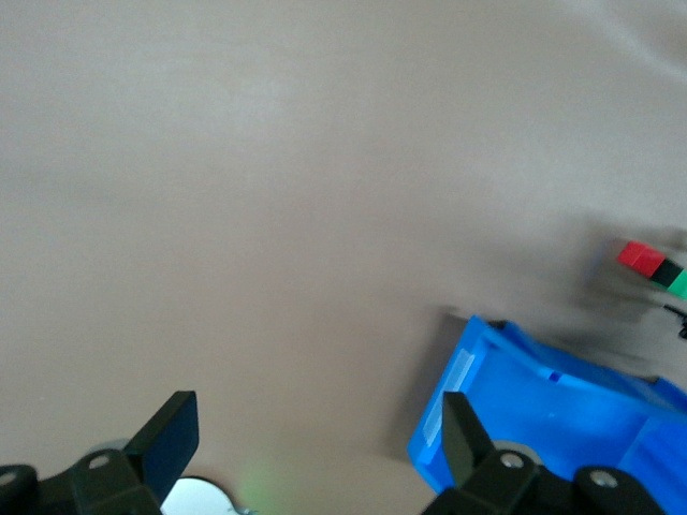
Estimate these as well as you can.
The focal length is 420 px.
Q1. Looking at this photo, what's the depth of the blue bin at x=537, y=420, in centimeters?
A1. around 65.4 centimeters

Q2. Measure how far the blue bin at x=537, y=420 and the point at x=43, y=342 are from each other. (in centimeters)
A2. around 78.0 centimeters

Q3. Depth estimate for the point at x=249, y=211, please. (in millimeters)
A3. around 583 millimeters

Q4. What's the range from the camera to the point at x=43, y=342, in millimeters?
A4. around 635 millimeters

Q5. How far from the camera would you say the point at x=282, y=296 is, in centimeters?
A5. around 61.1 centimeters

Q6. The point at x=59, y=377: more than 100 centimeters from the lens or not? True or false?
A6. false

